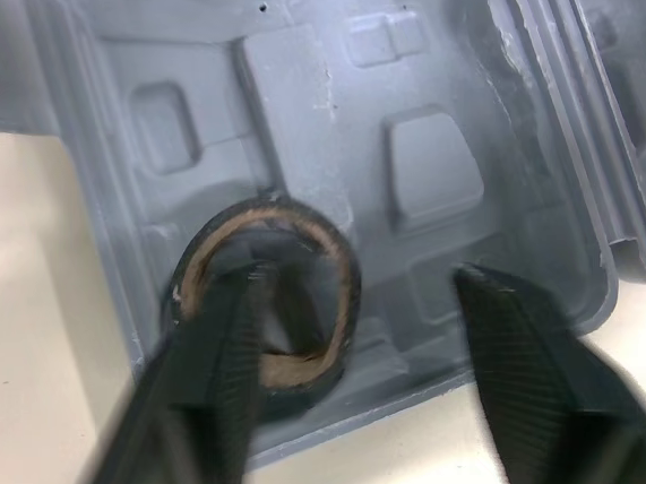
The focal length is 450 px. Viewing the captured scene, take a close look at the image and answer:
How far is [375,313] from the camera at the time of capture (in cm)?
11.4

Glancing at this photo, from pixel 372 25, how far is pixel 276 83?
0.035 m

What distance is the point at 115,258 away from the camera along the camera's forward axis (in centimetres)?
9.5

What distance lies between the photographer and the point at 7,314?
101mm

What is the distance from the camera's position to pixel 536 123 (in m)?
0.125

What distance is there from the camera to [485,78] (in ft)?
0.420

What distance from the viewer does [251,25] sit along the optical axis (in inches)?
4.52

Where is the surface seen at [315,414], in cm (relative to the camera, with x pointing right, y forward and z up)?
(-0.2, 10.0, -3.9)

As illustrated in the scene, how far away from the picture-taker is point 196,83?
0.110m

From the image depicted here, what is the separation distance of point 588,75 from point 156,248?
12.3 centimetres

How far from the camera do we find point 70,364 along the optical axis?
4.04 inches

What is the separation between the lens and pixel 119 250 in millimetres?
96

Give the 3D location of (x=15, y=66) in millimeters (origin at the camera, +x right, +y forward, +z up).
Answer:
(-63, 88, 36)

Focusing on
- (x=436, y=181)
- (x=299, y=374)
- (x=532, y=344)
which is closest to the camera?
(x=532, y=344)

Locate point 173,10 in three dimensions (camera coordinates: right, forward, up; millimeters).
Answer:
(-38, 110, 59)

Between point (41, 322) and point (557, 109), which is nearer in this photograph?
point (41, 322)

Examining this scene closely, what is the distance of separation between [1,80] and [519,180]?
128 millimetres

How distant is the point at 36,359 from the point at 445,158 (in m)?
0.114

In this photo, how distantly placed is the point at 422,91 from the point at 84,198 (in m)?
0.091

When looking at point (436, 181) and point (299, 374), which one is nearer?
point (299, 374)

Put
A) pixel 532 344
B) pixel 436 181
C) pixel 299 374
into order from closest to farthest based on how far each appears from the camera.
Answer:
pixel 532 344 → pixel 299 374 → pixel 436 181
